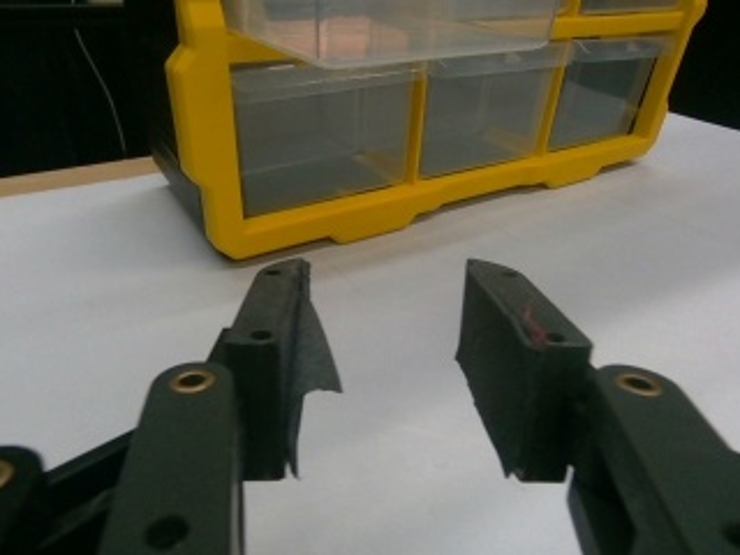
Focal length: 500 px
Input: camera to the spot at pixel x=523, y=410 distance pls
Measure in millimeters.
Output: That's 80mm.
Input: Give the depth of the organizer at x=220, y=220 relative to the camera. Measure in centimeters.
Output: That's 26.0cm.
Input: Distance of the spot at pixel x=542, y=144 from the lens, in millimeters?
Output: About 388mm.
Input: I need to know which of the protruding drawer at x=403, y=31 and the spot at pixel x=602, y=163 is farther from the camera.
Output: The spot at pixel x=602, y=163 is further away.
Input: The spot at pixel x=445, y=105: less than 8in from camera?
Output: No.
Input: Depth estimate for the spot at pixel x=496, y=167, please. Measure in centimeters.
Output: About 37.0cm from the camera.
